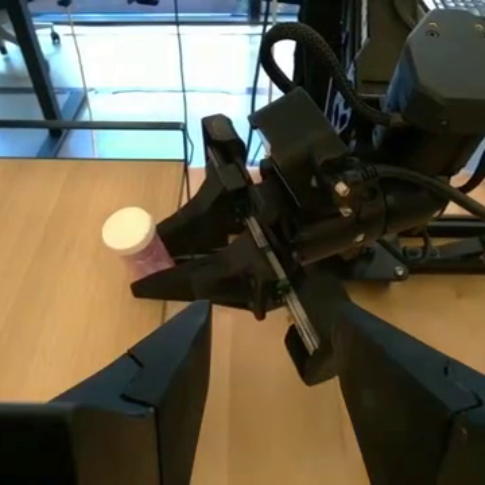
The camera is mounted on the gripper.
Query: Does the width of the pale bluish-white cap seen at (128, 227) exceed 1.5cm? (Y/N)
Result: Y
